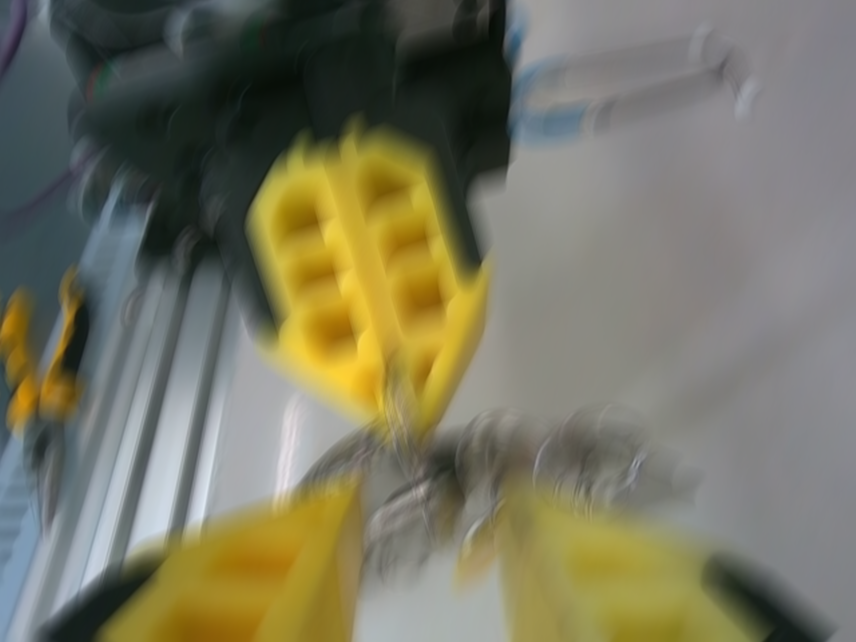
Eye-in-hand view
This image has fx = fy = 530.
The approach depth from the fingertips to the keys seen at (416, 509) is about 0.019 metres.
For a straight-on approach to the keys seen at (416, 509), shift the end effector 0.004 metres to the left and 0.020 metres down.
